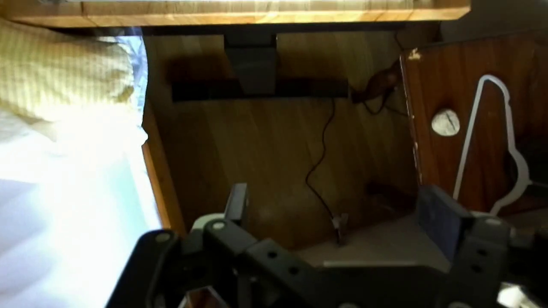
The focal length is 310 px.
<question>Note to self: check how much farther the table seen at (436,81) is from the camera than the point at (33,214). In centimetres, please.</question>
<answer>28 centimetres.</answer>
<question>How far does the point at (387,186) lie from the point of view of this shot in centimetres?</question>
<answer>126 centimetres.</answer>
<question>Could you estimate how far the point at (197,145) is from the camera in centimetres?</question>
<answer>124 centimetres.</answer>
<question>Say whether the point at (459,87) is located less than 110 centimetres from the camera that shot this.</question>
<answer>Yes.</answer>
